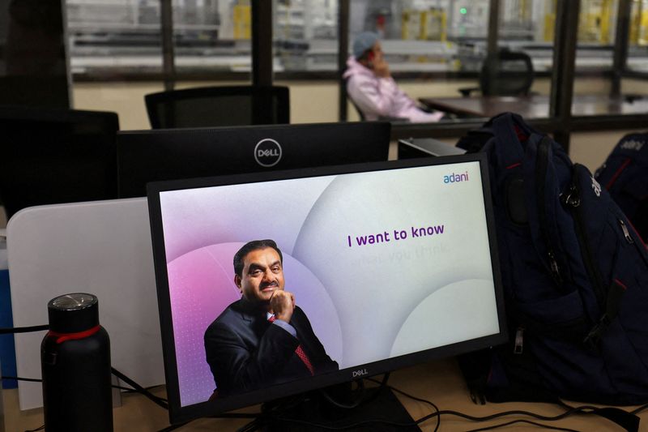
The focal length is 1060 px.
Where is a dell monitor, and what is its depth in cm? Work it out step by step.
Pixel: (326, 267)
Edge pixels: (160, 311), (493, 241)
Size in pixels = √((493 − 160)² + (311 − 241)²) = 340 px
True size ≈ 47.9 cm
Distance = focal length × true size ÷ size in pixels = 1060 × 47.9 ÷ 340 = 149.3 cm
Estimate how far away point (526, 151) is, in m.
1.669
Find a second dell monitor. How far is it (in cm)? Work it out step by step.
Pixel: (241, 151)
Edge pixels: (117, 160), (387, 139)
Size in pixels = √((387 − 117)² + (160 − 139)²) = 271 px
True size ≈ 43.1 cm
Distance = focal length × true size ÷ size in pixels = 1060 × 43.1 ÷ 271 = 168.6 cm
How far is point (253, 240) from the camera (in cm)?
145.9
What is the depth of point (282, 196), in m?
1.478
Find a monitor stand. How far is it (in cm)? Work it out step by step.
Pixel: (336, 414)
Edge pixels: (262, 416), (404, 409)
Size in pixels = √((404 − 262)² + (416 − 409)²) = 142 px
True size ≈ 21.1 cm
Distance = focal length × true size ÷ size in pixels = 1060 × 21.1 ÷ 142 = 157.5 cm
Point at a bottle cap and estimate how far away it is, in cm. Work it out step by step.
Pixel: (73, 313)
Edge pixels: (49, 317), (98, 308)
Size in pixels = √((98 − 49)² + (317 − 308)²) = 50 px
True size ≈ 6.3 cm
Distance = focal length × true size ÷ size in pixels = 1060 × 6.3 ÷ 50 = 133.6 cm
